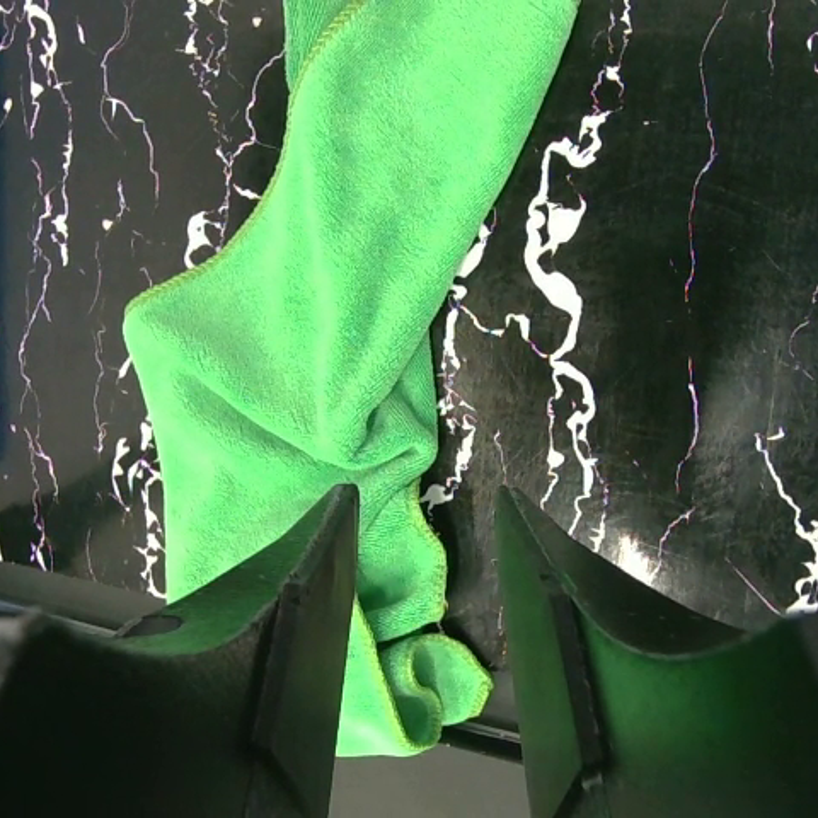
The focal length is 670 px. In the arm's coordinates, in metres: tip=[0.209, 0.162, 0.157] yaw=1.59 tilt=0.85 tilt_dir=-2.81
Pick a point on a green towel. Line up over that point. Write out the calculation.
Green towel: pixel (280, 353)
Going straight down, the gripper lands at: (542, 437)
Error right in the picture ≈ -0.116 m
Error up in the picture ≈ 0.036 m
Picture right, in the arm's axes = (cos(yaw), sin(yaw)) = (cos(1.59), sin(1.59)) = (-0.019, 1.000)
Picture up, in the arm's axes = (-sin(yaw), cos(yaw)) = (-1.000, -0.019)
Move = error right × picture right + error up × picture up = -0.116 × (-0.019, 1.000) + 0.036 × (-1.000, -0.019) = (-0.034, -0.117) m
New position = tip + move = (0.209, 0.162) + (-0.034, -0.117) = (0.175, 0.045) m
Length of the move = √((-0.034)² + (-0.117)²) = 0.122 m
Lined up before moving (within 0.02 m)? 0.122 ≥ 0.02, so no
